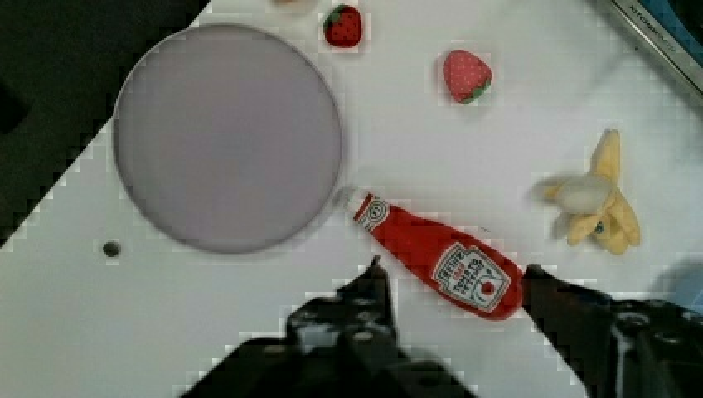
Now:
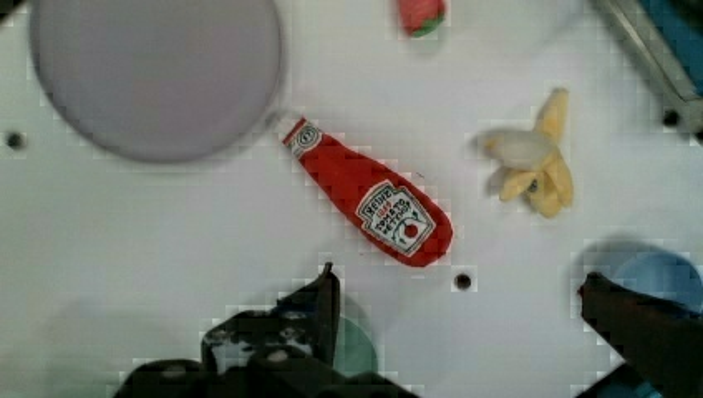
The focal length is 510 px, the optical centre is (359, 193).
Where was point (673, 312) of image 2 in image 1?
on the gripper
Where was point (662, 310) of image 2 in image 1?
on the gripper
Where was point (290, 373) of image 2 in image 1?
on the gripper
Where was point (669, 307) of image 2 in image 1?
on the gripper
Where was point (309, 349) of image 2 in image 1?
on the gripper
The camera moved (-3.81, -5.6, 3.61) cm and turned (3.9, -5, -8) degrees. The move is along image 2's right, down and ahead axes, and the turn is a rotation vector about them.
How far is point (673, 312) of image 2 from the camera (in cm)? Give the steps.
In image 1: it moves with the camera, so can't triangulate
Depth by eye ~ 12.9 cm
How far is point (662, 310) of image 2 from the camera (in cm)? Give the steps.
In image 1: it moves with the camera, so can't triangulate
Depth by eye ~ 13.0 cm
